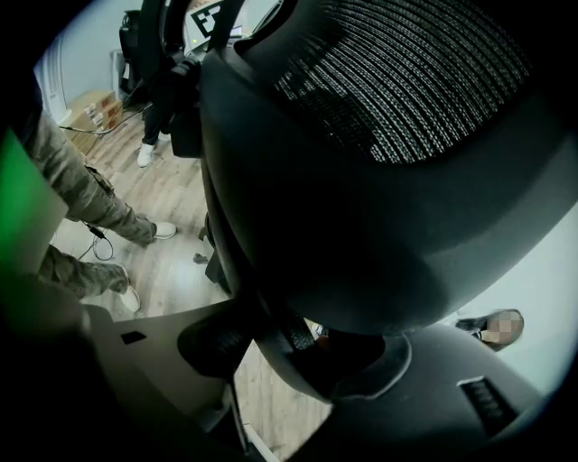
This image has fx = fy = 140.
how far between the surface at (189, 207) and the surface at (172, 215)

13.8 cm

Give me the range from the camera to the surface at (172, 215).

82.0 cm

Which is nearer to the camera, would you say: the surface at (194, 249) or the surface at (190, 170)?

the surface at (194, 249)

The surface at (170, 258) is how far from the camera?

72.3 cm

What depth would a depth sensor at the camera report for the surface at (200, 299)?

75.0 cm

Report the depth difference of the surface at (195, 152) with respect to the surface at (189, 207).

-64.4 cm

